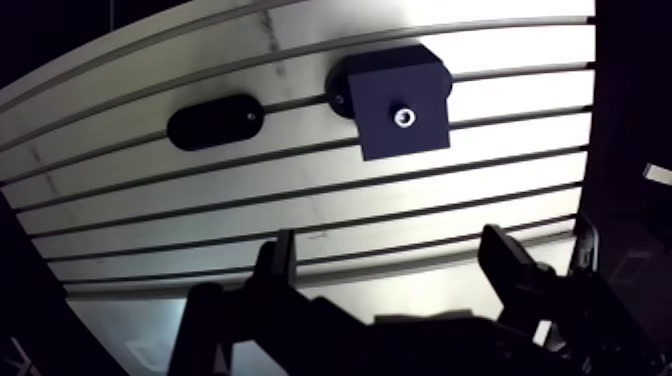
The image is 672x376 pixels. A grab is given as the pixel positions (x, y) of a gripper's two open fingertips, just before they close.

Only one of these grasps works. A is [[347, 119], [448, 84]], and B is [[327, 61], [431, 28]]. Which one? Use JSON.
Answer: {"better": "A", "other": "slips"}

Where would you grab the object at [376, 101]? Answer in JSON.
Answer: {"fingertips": [[344, 111], [450, 95]]}

